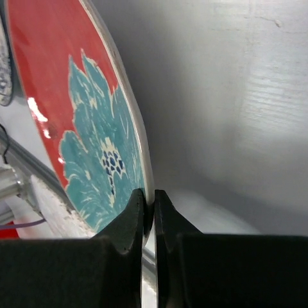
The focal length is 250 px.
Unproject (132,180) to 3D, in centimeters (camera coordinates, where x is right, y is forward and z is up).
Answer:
(-1.4, 16.7, -1.7)

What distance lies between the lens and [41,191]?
418 millimetres

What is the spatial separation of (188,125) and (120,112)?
0.044 metres

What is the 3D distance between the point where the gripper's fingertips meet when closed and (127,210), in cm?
4.2

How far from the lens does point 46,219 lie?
47.6 centimetres

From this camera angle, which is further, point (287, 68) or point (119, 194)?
point (119, 194)

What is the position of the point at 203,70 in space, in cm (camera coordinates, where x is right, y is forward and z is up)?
(2.4, 12.2, 4.0)

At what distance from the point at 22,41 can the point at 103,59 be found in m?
0.107

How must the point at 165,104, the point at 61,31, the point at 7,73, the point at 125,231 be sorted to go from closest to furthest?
the point at 125,231 < the point at 165,104 < the point at 61,31 < the point at 7,73

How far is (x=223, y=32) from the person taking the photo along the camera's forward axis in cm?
10.8

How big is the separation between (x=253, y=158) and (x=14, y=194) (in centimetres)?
51.4

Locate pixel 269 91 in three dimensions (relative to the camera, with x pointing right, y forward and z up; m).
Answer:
(0.047, 0.102, 0.025)

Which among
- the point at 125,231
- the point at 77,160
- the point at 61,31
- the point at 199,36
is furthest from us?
the point at 77,160

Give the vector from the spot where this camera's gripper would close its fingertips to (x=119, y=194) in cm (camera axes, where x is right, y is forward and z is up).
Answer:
(-2.3, 4.4, -0.7)

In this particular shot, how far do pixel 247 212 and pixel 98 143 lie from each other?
121mm

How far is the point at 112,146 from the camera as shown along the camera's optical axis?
7.16 inches

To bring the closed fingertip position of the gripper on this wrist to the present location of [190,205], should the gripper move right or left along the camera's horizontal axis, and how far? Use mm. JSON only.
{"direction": "right", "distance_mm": 27}

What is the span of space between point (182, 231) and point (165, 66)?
9.1cm

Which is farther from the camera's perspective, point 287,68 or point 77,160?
point 77,160

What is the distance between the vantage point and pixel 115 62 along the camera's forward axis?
114mm

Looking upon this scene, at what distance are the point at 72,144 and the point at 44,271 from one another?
21.0cm

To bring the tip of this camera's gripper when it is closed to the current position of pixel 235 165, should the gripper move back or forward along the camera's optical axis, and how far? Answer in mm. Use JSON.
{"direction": "back", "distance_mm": 22}

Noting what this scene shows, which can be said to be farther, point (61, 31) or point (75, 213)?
point (75, 213)

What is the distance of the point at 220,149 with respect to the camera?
0.427ft

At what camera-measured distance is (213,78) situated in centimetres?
11.9

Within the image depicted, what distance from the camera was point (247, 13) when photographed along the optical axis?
0.098m

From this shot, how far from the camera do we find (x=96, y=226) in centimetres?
22.4
